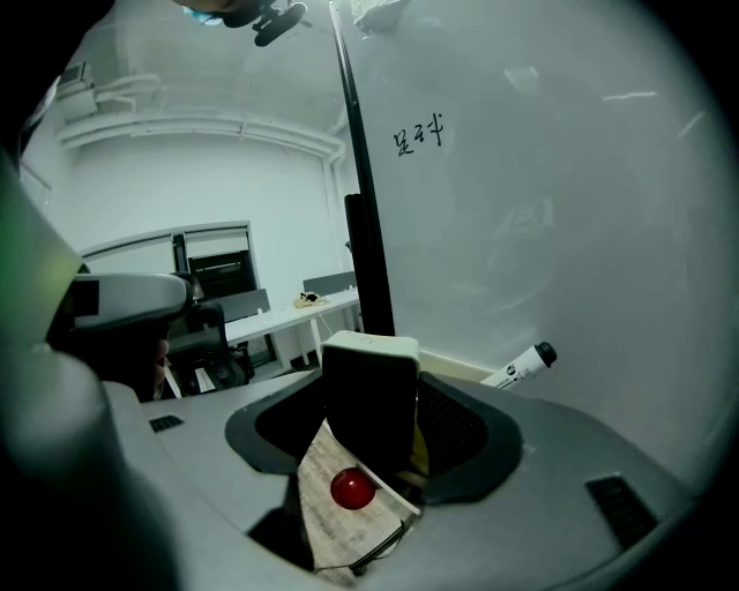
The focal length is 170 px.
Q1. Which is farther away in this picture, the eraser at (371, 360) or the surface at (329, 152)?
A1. surface at (329, 152)

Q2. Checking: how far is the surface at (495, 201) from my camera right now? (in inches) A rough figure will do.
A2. 4

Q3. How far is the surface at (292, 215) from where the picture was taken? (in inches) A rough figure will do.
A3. 80

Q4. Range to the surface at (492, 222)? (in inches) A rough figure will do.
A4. 4

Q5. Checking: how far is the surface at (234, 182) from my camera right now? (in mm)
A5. 1510

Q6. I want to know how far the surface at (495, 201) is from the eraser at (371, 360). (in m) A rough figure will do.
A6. 0.12

